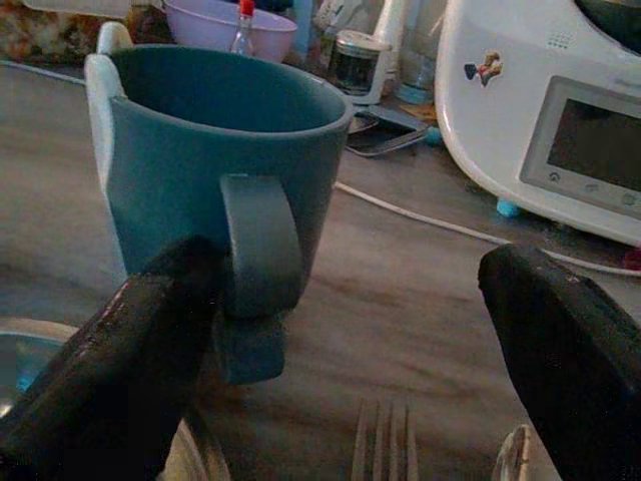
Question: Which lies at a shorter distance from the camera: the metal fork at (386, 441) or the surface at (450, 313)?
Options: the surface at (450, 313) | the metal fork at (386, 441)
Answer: the metal fork at (386, 441)

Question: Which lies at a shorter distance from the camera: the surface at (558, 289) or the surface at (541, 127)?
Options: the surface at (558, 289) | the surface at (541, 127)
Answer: the surface at (558, 289)

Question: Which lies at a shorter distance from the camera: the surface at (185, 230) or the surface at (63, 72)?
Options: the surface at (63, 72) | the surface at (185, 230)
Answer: the surface at (185, 230)

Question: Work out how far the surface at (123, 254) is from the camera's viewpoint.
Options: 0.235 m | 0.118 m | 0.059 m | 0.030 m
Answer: 0.118 m

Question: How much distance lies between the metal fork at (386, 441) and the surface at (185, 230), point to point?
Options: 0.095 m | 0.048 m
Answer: 0.095 m

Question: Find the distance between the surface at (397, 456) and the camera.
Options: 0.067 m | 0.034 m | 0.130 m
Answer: 0.130 m

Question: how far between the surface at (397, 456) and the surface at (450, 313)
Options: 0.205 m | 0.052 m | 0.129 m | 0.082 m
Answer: 0.082 m

